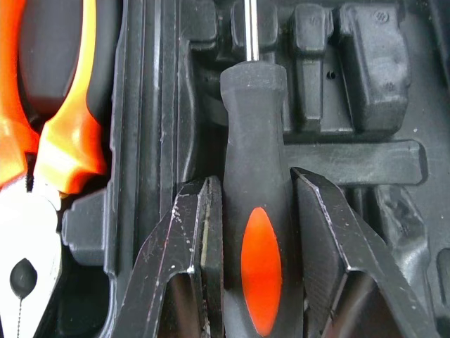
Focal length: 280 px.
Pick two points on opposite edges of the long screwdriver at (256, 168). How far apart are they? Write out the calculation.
Real size ≈ 2.0 cm
Edge pixels: (225, 169), (288, 168)
Apparent size = sqrt((288 - 225)^2 + (169 - 168)^2) = 63 px
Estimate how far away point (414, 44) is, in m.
0.12
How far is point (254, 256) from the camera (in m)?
0.08
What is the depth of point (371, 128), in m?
0.10
